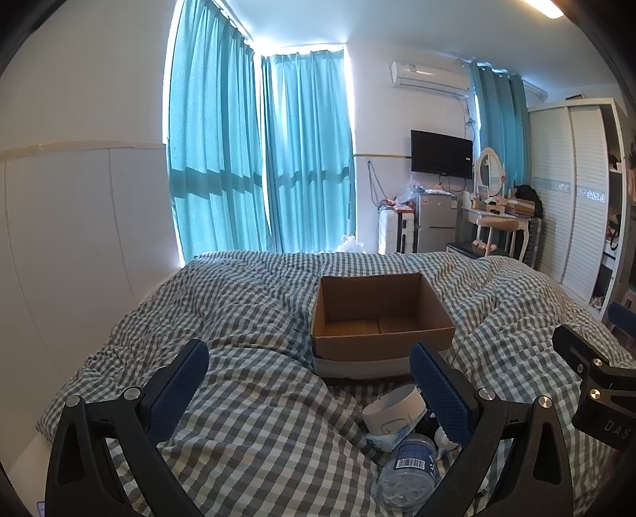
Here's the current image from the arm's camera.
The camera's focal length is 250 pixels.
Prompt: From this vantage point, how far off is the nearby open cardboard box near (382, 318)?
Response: 0.51 metres

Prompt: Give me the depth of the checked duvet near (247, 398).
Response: 0.25 metres

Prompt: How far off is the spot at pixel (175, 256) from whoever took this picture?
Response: 0.96 metres

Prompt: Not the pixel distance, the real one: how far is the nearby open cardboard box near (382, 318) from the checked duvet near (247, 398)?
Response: 0.35 metres

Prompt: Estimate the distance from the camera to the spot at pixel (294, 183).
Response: 2.45 metres

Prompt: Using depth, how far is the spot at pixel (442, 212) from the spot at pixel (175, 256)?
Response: 2.10 metres

